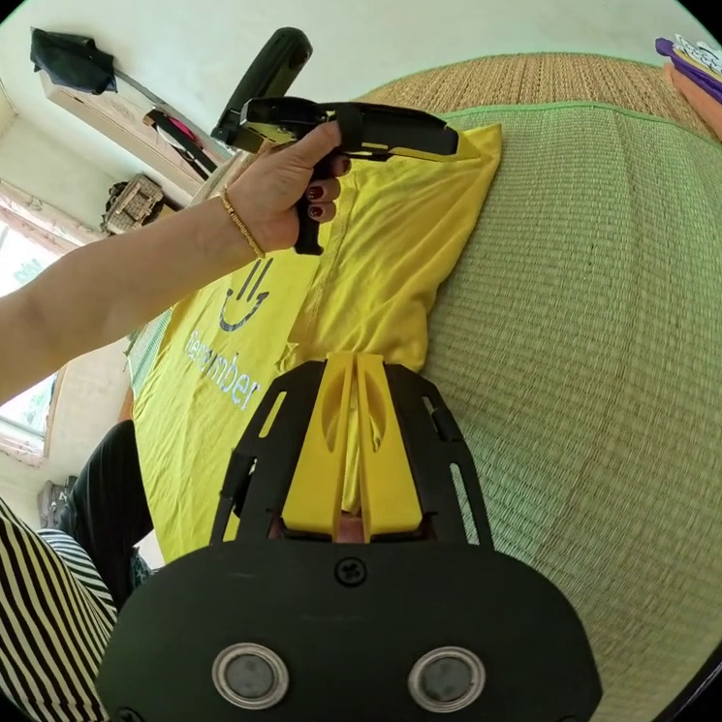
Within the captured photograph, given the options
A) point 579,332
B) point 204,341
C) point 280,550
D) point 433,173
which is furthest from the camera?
point 204,341

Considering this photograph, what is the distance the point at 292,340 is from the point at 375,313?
114mm

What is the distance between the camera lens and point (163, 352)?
2.105 feet

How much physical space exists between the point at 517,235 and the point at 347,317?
6.97 inches

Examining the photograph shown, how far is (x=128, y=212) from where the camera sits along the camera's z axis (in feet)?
5.930

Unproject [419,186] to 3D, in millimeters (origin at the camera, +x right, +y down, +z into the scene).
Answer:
(71, -208, 282)

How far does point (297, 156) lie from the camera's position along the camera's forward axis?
0.512 feet

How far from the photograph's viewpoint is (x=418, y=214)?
265 mm

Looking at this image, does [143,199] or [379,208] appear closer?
[379,208]

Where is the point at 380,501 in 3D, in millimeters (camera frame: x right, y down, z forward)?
(5, 36, 64)

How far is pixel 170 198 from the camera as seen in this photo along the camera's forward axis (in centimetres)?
218.2

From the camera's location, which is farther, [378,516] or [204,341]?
[204,341]

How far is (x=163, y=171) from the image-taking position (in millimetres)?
1707

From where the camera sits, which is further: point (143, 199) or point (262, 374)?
point (143, 199)

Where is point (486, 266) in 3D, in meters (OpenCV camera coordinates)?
(0.105, -0.078, 0.205)

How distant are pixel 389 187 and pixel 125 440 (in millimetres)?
823

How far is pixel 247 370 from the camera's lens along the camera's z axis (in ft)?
1.127

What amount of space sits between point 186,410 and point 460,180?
534mm

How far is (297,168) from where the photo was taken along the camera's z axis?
16.2 cm

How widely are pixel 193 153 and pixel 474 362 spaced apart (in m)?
1.795

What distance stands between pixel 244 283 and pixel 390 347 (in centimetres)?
36.6

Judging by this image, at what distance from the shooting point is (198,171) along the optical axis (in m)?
1.233

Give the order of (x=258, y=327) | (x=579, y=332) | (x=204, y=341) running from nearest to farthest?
(x=579, y=332) < (x=258, y=327) < (x=204, y=341)
